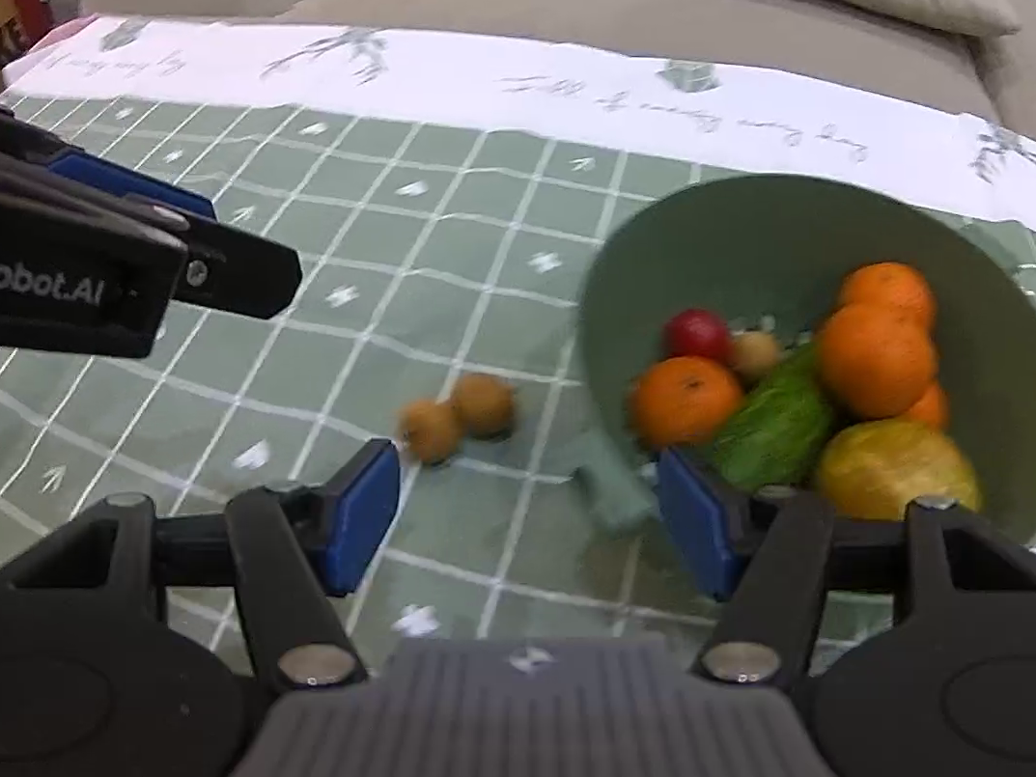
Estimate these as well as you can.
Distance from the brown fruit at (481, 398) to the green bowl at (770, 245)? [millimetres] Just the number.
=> 146
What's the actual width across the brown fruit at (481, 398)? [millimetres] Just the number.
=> 26
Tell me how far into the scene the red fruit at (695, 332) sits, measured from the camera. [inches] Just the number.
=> 12.1
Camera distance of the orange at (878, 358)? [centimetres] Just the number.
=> 24.1
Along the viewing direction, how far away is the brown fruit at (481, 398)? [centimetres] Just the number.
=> 29.4
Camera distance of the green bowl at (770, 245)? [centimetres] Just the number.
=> 31.7
